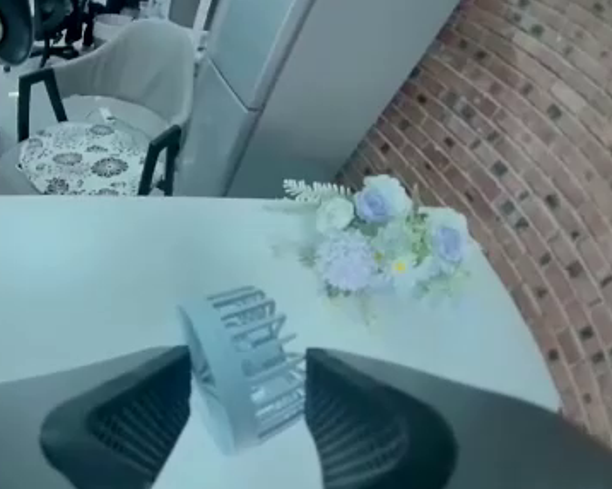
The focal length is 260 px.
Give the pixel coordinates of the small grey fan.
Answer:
[245,361]

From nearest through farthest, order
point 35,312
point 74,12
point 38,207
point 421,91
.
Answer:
point 35,312 < point 38,207 < point 421,91 < point 74,12

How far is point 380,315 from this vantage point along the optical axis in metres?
0.334

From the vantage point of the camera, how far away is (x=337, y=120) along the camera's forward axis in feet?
2.741

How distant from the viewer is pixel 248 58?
0.582m

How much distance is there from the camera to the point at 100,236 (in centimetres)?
19.6

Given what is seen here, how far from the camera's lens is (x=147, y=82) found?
1.990 feet

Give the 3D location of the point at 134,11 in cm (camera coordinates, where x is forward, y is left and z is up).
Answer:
(172.0, 172.7, 253.0)

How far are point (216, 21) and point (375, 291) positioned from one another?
1.020m

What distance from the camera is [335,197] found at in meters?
0.284

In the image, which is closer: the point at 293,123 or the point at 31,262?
the point at 31,262

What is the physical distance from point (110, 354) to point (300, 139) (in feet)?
2.663

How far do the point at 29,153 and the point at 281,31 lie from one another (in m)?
0.721

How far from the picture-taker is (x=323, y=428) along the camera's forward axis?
0.101m

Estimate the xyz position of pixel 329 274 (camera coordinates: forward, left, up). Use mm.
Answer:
(284, -25, -32)

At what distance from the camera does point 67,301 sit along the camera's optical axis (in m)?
0.153

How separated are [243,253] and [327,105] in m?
0.668

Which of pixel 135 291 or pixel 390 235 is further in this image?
pixel 390 235
